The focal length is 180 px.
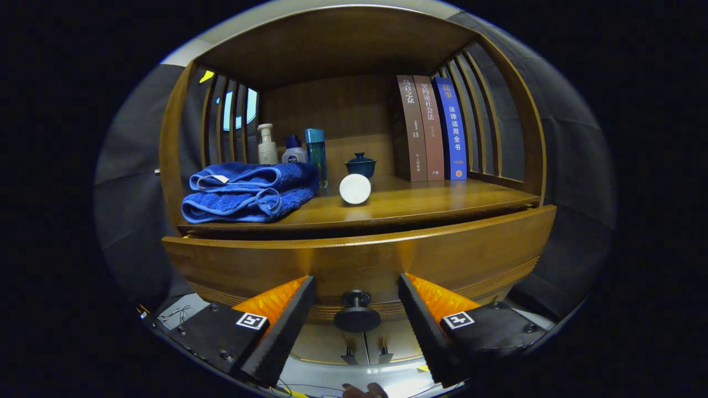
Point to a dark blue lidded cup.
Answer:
(360, 165)

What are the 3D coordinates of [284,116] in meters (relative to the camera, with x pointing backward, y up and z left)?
(-0.443, 0.304, 0.217)

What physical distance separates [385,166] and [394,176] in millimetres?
74

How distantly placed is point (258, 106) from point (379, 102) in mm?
366

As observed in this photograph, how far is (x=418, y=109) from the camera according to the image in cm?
29.3

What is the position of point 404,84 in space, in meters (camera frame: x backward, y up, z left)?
(-0.276, 0.283, -0.093)

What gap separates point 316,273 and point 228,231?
0.12 m

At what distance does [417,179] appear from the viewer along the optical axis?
334 millimetres

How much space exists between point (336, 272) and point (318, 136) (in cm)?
30.9

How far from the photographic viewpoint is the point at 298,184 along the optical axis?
9.71 inches

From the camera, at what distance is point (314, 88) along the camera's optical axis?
417 millimetres

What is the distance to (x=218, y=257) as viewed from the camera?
132mm

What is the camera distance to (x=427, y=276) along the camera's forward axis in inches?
5.42

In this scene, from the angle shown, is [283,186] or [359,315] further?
[283,186]

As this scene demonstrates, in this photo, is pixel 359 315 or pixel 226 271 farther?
pixel 226 271

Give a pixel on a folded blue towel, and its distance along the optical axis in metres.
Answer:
[249,190], 0.176 metres

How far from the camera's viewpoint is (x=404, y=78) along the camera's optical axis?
27.1 cm

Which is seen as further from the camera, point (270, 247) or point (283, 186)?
point (283, 186)

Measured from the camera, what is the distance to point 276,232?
0.17 metres
